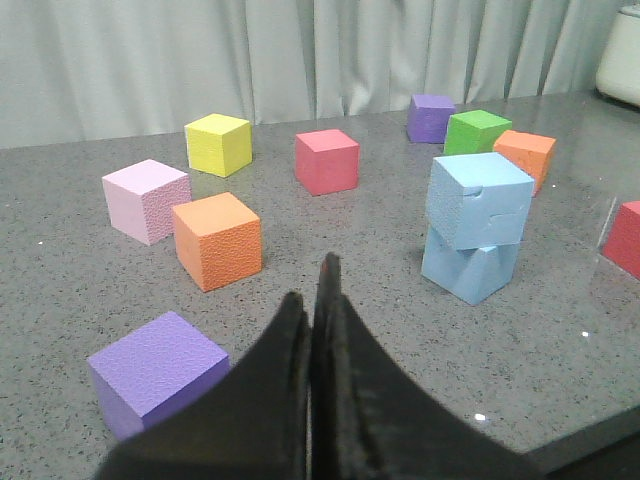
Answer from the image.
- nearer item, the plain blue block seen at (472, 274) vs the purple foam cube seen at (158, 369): The purple foam cube.
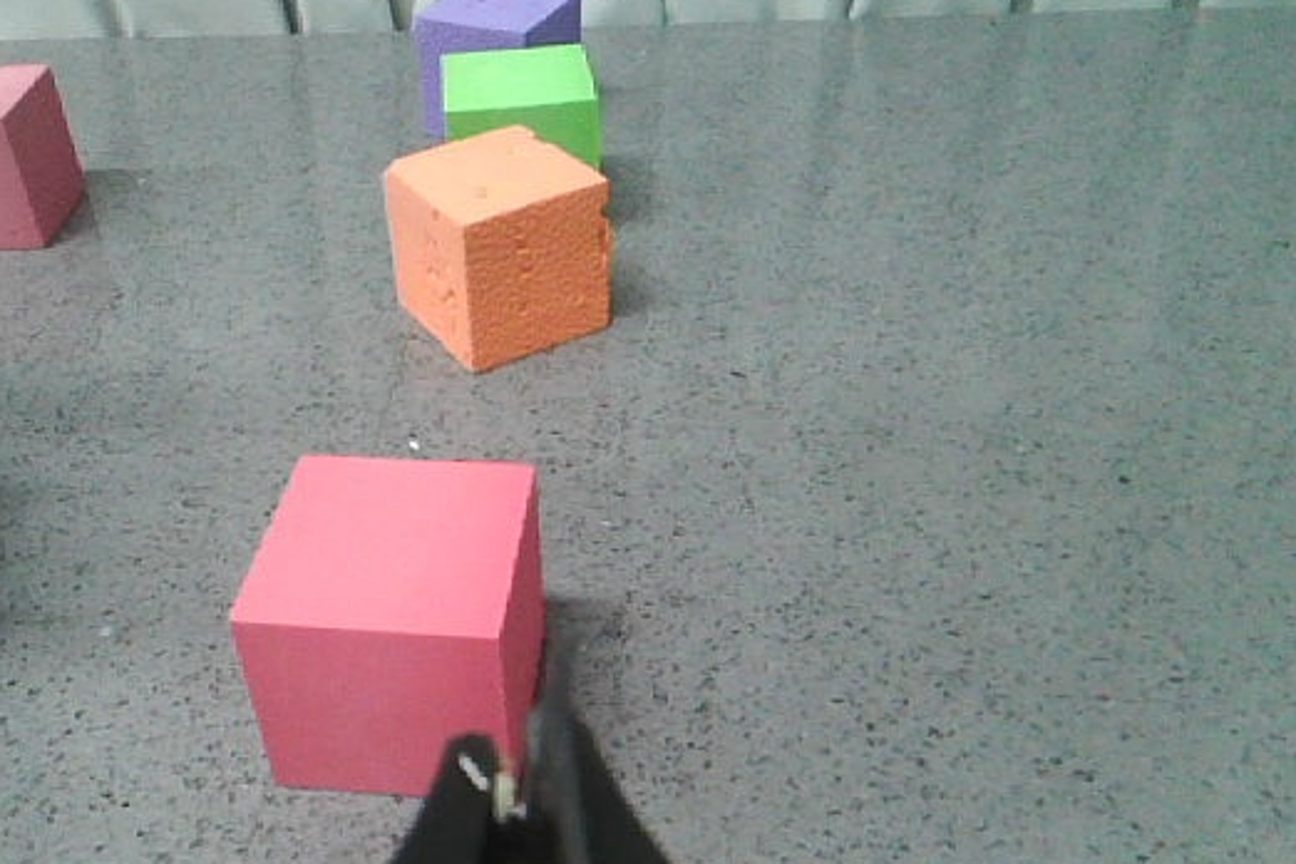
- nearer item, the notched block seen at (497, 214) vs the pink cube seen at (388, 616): The pink cube.
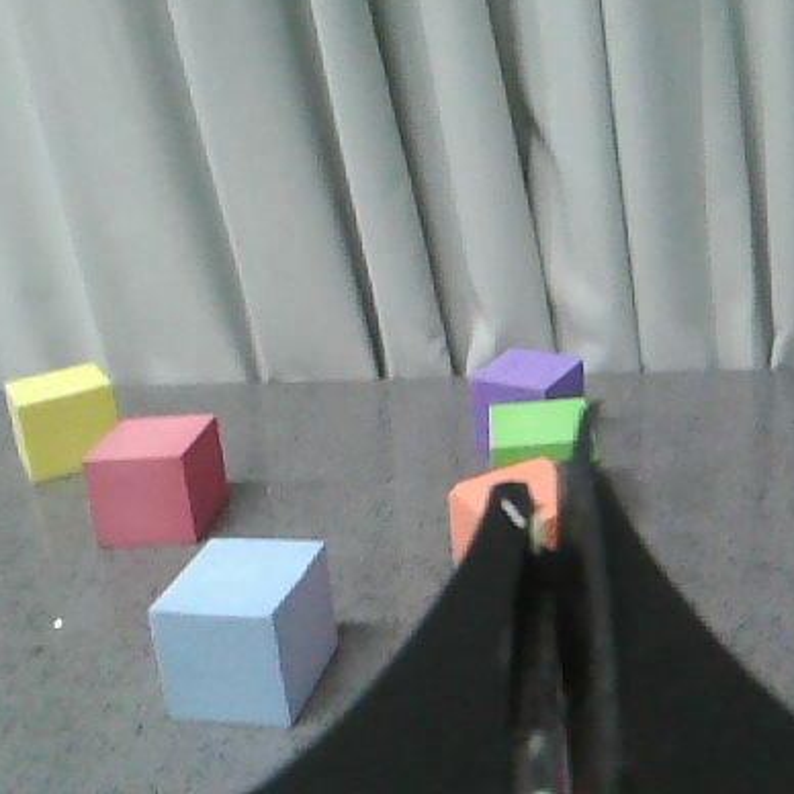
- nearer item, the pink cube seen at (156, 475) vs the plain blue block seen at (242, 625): The plain blue block.
